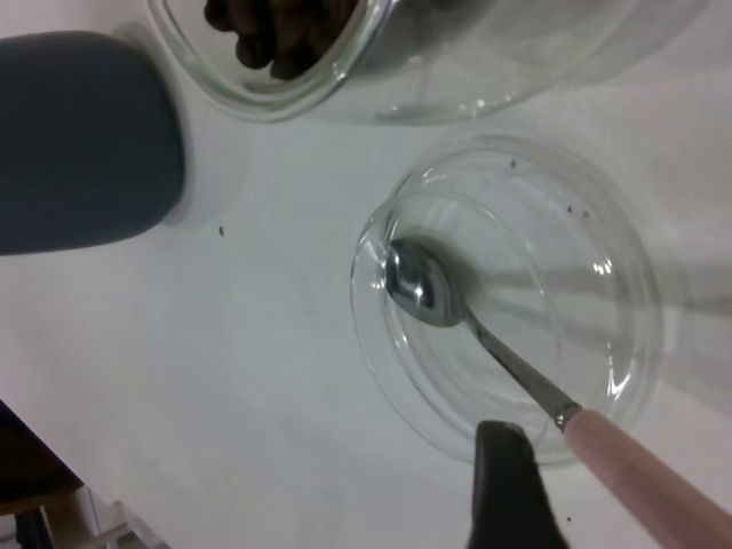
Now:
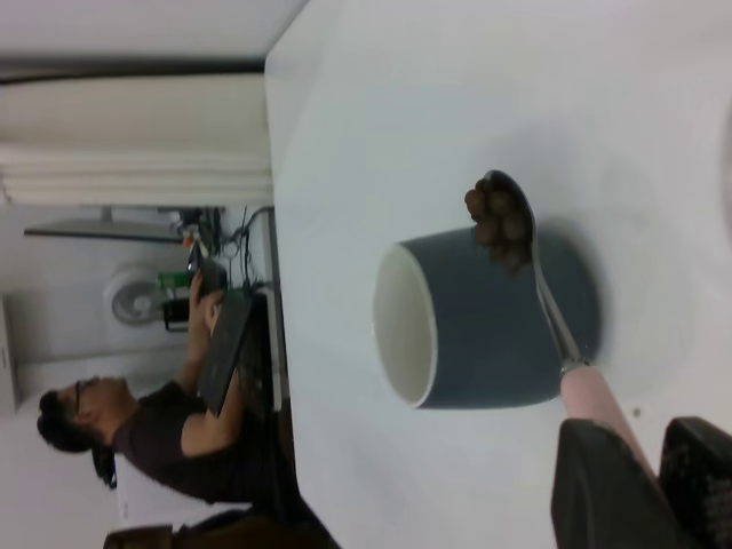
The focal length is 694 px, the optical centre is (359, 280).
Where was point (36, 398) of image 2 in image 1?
out of view
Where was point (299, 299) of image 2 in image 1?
out of view
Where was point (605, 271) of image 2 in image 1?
[182, 89]
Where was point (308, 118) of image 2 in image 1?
out of view
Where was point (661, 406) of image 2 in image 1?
[243, 221]
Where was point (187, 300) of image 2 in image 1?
out of view
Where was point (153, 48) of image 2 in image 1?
out of view
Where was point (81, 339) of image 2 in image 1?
out of view
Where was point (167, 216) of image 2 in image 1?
out of view
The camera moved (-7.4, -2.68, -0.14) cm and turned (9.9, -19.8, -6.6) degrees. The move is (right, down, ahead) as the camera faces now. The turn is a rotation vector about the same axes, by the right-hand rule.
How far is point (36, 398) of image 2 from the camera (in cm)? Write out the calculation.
In image 1: out of view, so can't triangulate
Depth by eye ≈ 265.0 cm
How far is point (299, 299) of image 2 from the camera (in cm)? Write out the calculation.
In image 1: out of view, so can't triangulate
Depth by eye ≈ 84.0 cm
